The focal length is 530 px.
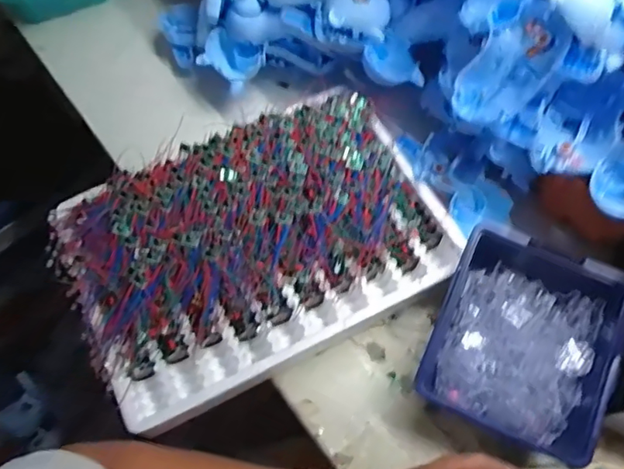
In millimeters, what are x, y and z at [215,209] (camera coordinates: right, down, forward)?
(-93, -24, 511)

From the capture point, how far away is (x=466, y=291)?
0.491 meters

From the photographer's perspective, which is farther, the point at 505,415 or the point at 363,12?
the point at 363,12

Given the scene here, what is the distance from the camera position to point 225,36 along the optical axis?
24.76 inches

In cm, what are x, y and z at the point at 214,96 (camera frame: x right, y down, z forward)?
(-12.7, -17.9, 69.0)

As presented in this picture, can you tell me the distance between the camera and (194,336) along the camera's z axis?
1.576 feet

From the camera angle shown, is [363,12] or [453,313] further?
[363,12]

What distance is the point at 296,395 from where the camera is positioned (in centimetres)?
48.6

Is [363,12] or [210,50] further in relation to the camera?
[210,50]

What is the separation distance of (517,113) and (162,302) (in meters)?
0.363

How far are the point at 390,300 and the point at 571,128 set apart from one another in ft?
0.806

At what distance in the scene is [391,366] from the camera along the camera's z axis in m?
0.499

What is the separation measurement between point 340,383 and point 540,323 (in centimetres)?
18.7

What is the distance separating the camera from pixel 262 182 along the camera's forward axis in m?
0.523

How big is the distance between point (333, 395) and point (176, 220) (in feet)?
0.724

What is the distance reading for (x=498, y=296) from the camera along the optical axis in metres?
0.488

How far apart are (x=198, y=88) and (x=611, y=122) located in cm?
47.4

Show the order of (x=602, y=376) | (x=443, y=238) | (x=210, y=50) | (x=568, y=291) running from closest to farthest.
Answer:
1. (x=602, y=376)
2. (x=568, y=291)
3. (x=443, y=238)
4. (x=210, y=50)

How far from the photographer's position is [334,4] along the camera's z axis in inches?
21.45

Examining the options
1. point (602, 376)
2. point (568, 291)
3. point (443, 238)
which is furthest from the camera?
point (443, 238)

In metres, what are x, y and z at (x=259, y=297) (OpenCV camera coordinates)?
(-0.049, 0.058, 0.491)

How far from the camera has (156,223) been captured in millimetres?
505
